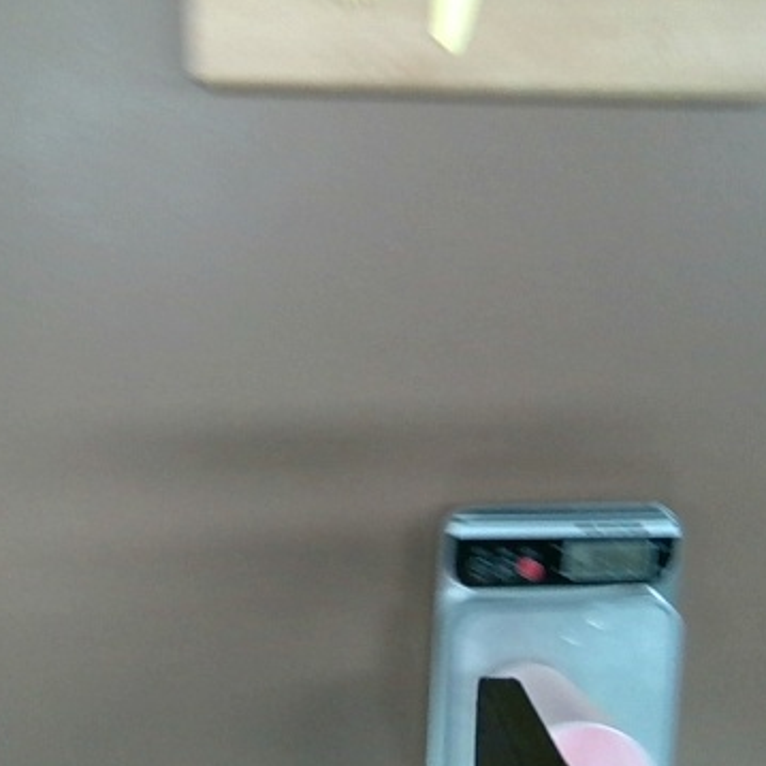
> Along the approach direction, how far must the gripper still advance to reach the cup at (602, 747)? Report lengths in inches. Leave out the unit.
10
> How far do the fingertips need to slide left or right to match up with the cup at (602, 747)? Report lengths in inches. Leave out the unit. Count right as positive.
7
